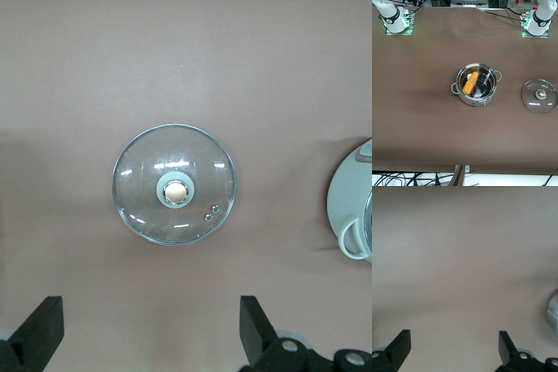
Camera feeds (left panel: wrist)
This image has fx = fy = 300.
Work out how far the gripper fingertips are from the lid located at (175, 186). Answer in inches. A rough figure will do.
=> 15 inches
